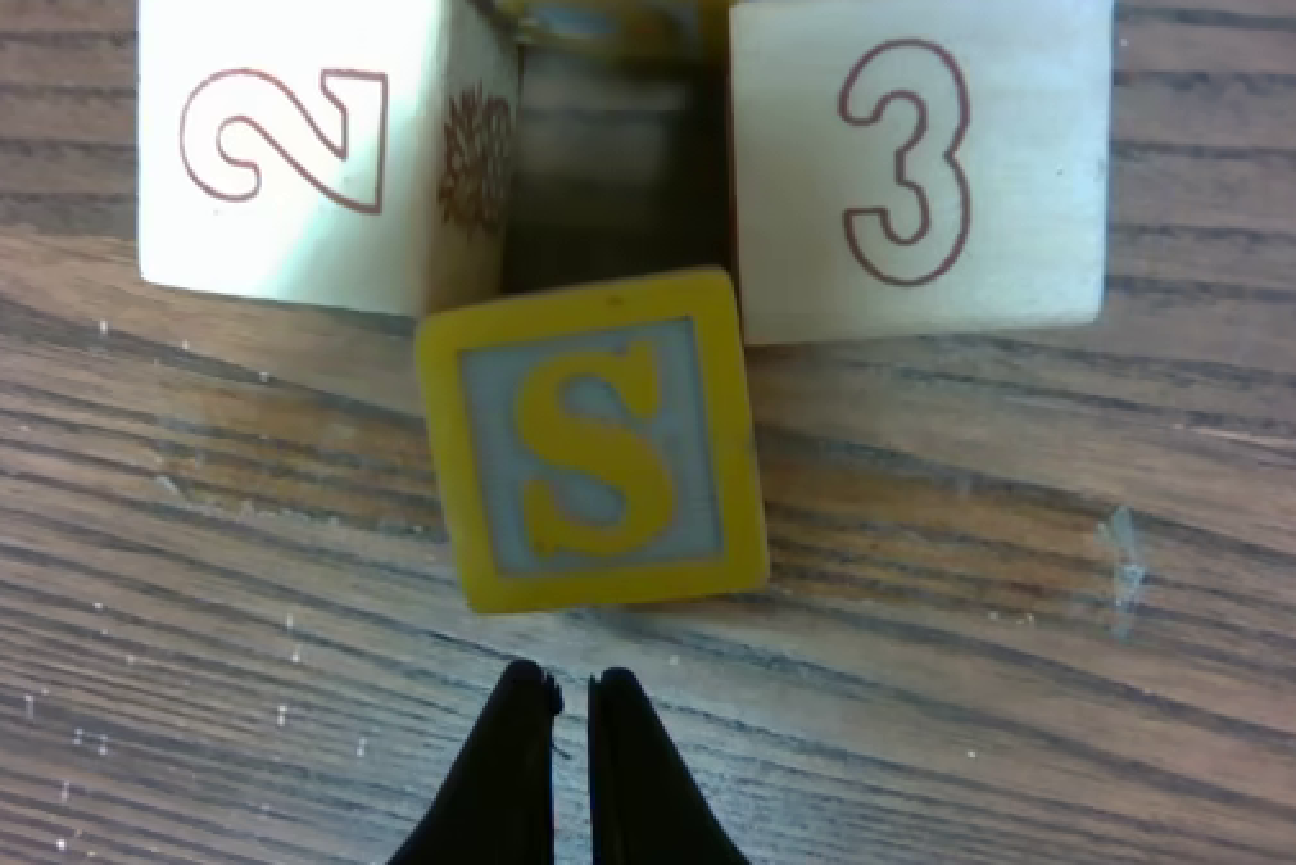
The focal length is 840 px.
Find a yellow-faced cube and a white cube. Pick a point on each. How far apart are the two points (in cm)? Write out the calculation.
Yellow-faced cube: pixel (586, 396), depth ~ 7.7 cm
White cube: pixel (917, 88), depth ~ 6.9 cm
Offset in the image plane ~ 3.8 cm
Depth offset = 7.7 - 6.9 = 0.8 cm
Total distance = sqrt(offset in the image plane**2 + depth offset**2) = sqrt(3.8**2 + 0.8**2) = 3.9 cm
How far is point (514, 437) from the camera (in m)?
0.079
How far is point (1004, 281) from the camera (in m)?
0.071
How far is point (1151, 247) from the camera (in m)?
0.096
